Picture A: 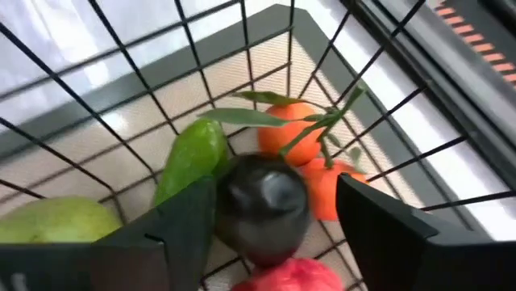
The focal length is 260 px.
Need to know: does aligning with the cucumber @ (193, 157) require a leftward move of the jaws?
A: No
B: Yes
B
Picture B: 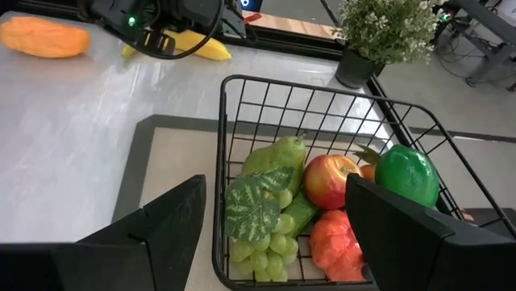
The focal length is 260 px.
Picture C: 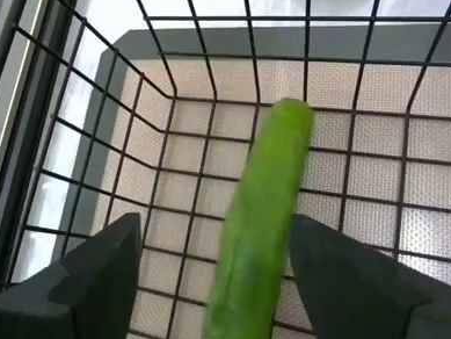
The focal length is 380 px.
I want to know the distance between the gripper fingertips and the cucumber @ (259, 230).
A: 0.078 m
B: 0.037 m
A
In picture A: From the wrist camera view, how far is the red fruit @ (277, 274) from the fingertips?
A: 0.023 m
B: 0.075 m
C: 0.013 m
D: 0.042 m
D
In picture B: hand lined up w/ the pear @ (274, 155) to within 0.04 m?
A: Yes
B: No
B
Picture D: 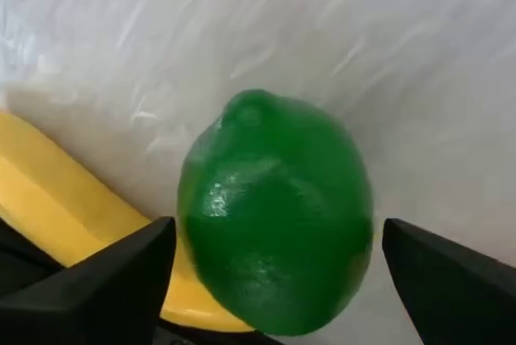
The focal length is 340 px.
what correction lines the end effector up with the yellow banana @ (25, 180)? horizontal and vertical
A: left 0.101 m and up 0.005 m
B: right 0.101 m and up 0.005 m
A
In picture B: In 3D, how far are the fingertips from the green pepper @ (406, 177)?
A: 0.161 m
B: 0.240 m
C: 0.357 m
B
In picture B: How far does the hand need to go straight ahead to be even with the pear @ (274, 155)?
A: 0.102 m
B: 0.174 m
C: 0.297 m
B
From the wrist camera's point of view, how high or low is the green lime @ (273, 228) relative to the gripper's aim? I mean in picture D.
up 0.008 m
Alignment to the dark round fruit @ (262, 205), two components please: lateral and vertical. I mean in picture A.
left 0.008 m and down 0.010 m
